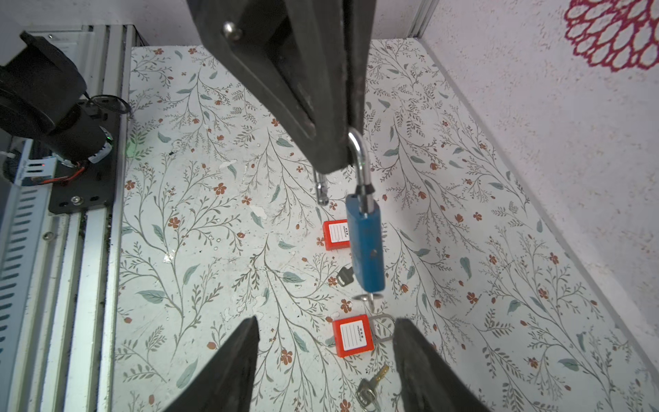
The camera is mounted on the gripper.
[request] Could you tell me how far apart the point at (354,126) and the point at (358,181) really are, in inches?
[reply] 0.8in
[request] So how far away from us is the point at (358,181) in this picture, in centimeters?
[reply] 9.4cm
